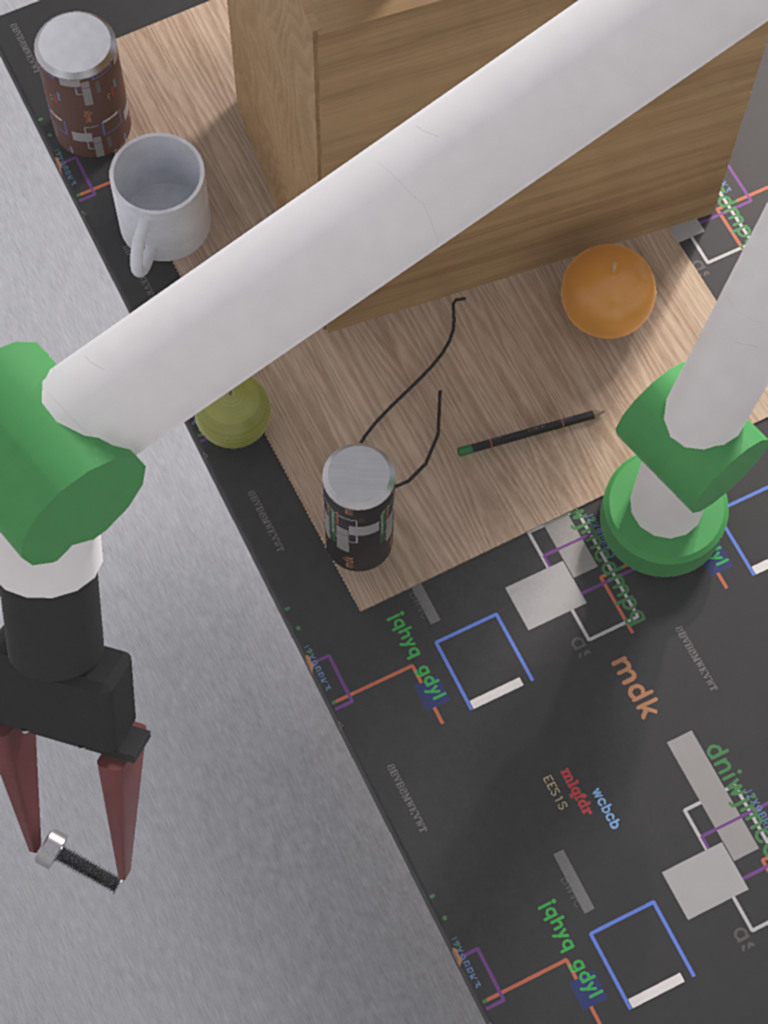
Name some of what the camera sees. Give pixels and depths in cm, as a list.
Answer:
- bolt (72, 860): 116.1 cm

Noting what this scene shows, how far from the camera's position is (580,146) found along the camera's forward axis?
36.41 inches

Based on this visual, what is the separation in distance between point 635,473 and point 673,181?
246mm

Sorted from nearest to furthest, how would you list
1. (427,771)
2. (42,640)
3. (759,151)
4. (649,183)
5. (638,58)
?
(638,58) → (42,640) → (427,771) → (649,183) → (759,151)

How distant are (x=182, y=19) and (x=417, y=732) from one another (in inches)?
26.83

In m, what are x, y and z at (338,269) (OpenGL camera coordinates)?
(-0.021, 0.112, -0.918)

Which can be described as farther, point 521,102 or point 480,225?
point 480,225

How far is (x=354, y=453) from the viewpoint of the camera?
144.2cm

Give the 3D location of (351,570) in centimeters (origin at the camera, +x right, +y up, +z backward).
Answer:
(-2.5, -4.6, -154.4)

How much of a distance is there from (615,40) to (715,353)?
435 mm

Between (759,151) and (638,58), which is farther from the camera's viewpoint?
(759,151)

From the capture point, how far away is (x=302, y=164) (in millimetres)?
1466

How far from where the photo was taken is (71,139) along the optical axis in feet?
5.470

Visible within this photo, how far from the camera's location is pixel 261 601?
240.0 cm

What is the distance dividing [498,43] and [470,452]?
366mm

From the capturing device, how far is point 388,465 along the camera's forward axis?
1439mm

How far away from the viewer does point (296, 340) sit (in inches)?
37.06

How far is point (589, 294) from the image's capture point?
5.171 ft
